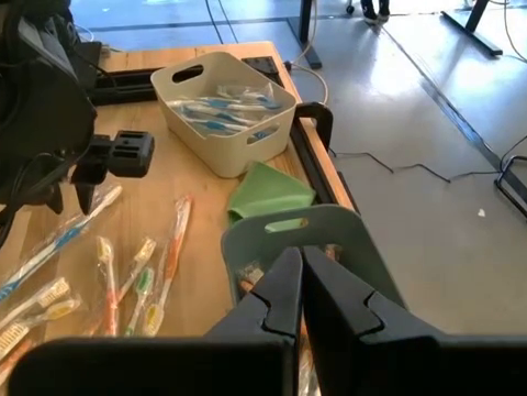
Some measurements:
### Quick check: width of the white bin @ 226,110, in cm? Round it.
15 centimetres

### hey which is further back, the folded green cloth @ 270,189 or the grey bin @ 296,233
the folded green cloth

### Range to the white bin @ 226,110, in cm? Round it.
51 centimetres

